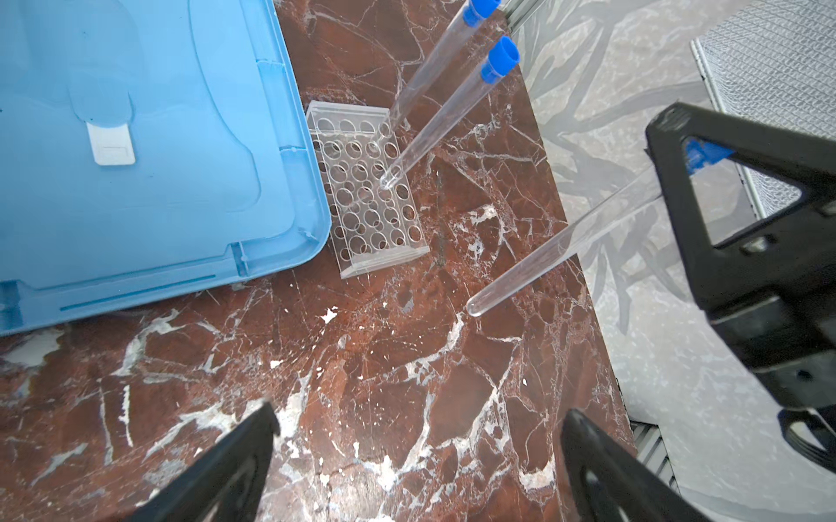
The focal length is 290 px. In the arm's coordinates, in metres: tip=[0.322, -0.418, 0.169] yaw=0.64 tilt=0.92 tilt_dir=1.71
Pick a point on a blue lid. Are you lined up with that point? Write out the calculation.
Blue lid: pixel (135, 135)
Going straight down, the gripper lands at: (300, 390)
Gap right in the image ~ -0.124 m
Gap up in the image ~ 0.153 m
Image right, in the arm's axes = (cos(yaw), sin(yaw)) = (cos(0.64), sin(0.64)) = (0.802, 0.597)
Image up, in the arm's axes = (-sin(yaw), cos(yaw)) = (-0.597, 0.802)
Move = gap right * image right + gap up * image up = -0.124 * (0.802, 0.597) + 0.153 * (-0.597, 0.802) = (-0.191, 0.049) m
Goal = tip + move = (0.322, -0.418) + (-0.191, 0.049) = (0.131, -0.369) m
Distance to move = sqrt((-0.191)**2 + 0.049**2) = 0.197 m
Lined up (within 0.02 m)? 0.197 >= 0.02, so no
